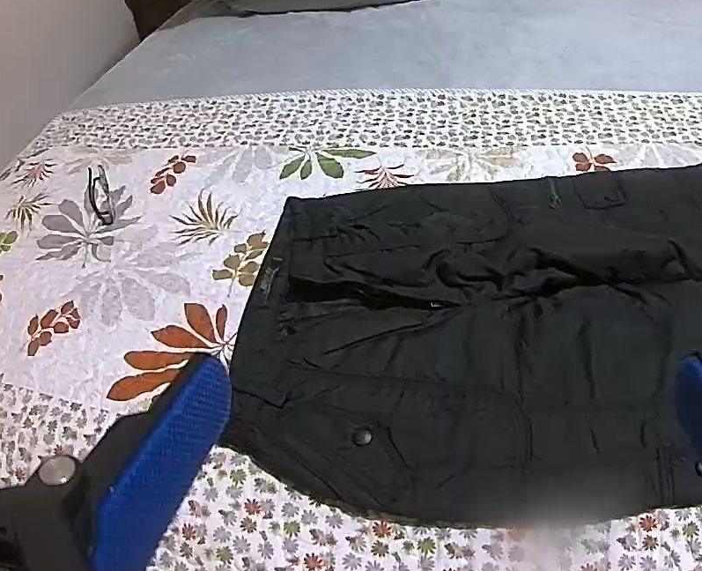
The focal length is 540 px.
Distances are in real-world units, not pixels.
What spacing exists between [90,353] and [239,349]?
0.174 metres

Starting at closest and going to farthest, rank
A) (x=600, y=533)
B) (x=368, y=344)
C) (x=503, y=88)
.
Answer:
1. (x=600, y=533)
2. (x=368, y=344)
3. (x=503, y=88)

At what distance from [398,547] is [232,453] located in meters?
0.160

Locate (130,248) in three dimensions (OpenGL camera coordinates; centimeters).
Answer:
(-28.7, 3.9, -66.4)

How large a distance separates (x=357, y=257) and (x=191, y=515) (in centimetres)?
30.9

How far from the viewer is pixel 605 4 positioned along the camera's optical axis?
1076mm

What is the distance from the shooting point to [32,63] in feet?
4.756

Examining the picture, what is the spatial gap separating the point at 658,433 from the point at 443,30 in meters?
0.948

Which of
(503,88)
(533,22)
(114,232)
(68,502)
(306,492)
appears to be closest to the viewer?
(68,502)

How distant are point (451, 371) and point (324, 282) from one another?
16.6 centimetres

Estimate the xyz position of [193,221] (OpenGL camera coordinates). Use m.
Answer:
(-0.209, 0.078, -0.691)

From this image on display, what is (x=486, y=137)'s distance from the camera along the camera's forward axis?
30.14 inches

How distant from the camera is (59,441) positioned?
46.0 cm

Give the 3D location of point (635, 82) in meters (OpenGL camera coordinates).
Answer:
(0.492, 0.351, -0.807)

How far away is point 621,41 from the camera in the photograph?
0.930 m

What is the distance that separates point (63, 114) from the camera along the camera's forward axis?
3.261ft

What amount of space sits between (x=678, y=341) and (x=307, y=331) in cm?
34.7

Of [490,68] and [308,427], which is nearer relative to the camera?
[308,427]

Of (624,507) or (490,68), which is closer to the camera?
(624,507)

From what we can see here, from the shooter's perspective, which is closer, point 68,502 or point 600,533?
point 68,502

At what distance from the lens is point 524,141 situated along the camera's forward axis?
742 mm

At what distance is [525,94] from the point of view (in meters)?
0.830

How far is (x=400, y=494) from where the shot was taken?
0.395 metres
